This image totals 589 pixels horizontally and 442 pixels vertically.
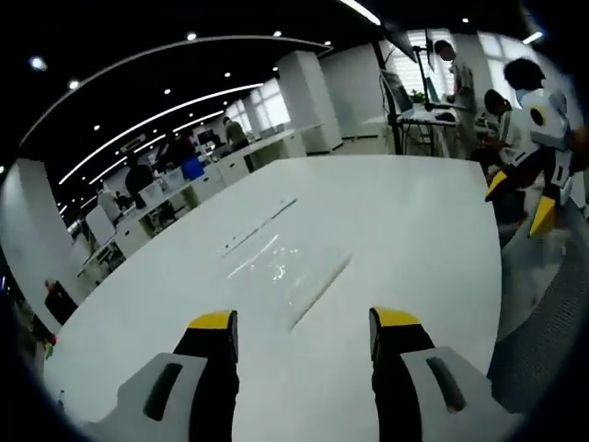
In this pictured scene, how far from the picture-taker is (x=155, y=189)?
69.23 inches

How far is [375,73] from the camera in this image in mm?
3472

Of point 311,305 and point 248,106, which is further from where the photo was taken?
point 248,106

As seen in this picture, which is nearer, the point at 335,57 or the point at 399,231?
the point at 399,231

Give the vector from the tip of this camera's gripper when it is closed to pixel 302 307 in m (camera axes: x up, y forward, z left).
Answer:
(-0.084, 0.166, -0.006)

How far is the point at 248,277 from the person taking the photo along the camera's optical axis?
38.6cm

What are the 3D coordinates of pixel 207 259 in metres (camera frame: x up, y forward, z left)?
(-0.103, 0.496, 0.258)

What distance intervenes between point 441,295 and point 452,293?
20 mm

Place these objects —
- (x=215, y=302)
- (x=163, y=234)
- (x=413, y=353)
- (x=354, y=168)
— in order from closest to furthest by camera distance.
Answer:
(x=413, y=353), (x=215, y=302), (x=354, y=168), (x=163, y=234)

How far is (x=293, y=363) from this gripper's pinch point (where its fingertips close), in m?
0.164

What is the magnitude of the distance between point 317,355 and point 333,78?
5762 mm

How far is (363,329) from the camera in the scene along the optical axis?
0.227 m

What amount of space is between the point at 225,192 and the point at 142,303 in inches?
29.43

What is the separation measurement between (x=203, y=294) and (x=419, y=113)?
120.7cm

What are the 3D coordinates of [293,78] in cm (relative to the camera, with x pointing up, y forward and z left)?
(350.7, 385.2, 17.1)

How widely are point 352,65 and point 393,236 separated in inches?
210.10

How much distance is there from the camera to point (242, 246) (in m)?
0.496

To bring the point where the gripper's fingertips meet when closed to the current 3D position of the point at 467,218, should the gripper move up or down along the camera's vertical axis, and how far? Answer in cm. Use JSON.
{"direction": "up", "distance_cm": 5.8}

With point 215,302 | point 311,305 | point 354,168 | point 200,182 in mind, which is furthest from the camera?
point 200,182

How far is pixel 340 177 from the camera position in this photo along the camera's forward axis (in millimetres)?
696

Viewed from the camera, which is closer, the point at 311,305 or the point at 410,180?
the point at 311,305

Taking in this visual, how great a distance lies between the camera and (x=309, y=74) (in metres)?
3.675

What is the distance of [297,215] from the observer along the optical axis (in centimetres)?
54.5

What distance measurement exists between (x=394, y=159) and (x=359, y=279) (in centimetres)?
60.4

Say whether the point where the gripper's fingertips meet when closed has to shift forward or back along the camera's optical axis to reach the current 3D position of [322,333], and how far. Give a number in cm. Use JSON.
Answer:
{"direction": "forward", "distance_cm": 11.6}

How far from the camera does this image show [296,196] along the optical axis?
2.161 feet

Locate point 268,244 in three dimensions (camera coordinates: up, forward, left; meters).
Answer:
(-0.054, 0.468, 0.077)
